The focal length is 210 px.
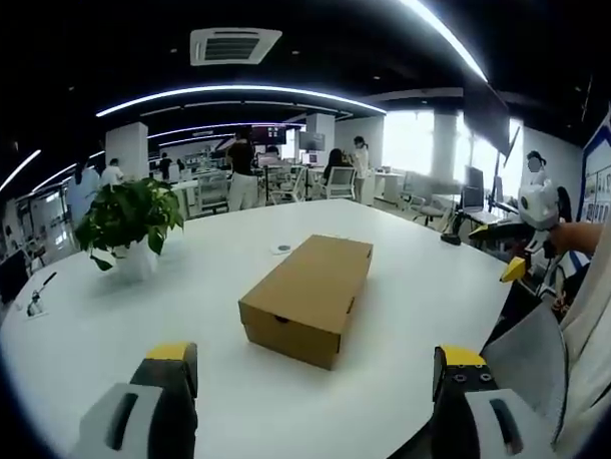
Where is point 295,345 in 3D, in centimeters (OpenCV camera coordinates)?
(-1.5, 16.6, 27.2)

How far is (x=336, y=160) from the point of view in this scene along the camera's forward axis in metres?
3.080

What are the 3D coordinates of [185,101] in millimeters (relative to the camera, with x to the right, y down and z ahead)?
(-2766, -3008, 3634)

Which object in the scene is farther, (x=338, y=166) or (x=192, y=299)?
(x=338, y=166)

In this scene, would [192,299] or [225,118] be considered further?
[225,118]

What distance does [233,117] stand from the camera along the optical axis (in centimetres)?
549.8

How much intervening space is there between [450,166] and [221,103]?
17.621 feet

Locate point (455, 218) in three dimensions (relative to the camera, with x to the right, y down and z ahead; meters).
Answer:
(0.791, -0.075, 0.919)

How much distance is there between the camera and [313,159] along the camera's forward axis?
12.673 ft

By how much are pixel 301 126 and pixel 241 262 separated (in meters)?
6.592

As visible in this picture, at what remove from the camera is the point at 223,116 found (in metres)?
5.349

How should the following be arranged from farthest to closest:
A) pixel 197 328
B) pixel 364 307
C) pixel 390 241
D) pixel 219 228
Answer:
pixel 219 228, pixel 390 241, pixel 364 307, pixel 197 328

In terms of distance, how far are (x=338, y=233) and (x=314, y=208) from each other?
374 millimetres

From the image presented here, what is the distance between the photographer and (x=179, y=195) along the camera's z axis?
2.710 m

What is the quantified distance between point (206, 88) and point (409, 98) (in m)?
4.388

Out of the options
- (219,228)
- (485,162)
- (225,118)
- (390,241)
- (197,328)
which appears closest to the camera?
(197,328)

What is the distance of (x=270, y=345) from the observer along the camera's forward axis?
298 mm

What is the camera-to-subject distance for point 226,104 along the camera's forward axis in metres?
4.509

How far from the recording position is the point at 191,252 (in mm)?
663

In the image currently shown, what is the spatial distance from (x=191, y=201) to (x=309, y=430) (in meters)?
3.660

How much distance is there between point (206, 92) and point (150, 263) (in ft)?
15.236

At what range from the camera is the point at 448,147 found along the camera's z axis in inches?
140.40

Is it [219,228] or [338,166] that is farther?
[338,166]
